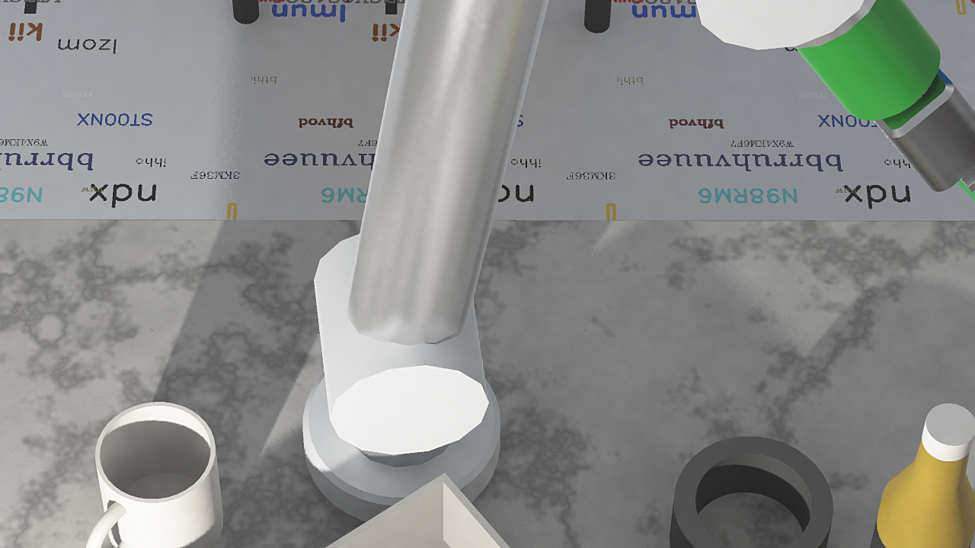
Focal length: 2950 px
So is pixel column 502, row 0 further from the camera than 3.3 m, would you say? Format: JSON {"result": false}
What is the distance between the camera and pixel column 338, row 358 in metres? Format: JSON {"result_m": 1.86}
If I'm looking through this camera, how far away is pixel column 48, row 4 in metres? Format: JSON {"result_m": 3.21}
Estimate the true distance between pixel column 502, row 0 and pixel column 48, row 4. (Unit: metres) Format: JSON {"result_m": 1.70}
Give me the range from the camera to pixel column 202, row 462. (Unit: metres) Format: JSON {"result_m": 1.95}
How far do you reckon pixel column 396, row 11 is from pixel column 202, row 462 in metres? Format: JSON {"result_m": 1.32}
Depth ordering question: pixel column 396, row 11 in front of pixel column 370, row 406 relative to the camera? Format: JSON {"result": false}
